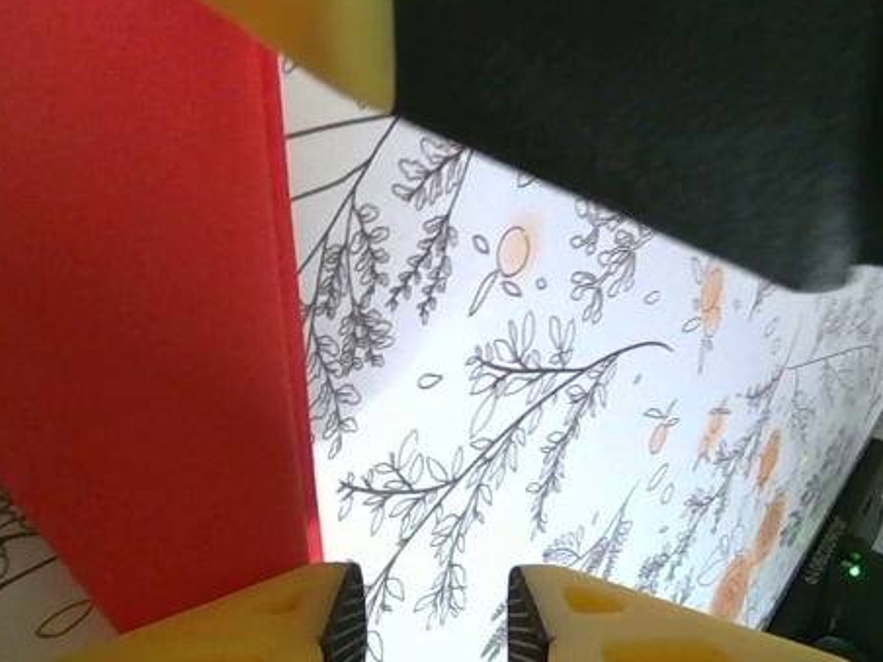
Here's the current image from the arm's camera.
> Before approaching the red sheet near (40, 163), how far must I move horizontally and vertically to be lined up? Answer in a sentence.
Depth aside, aligning with the red sheet needs a move of 3.8cm to the left and 5.4cm up.
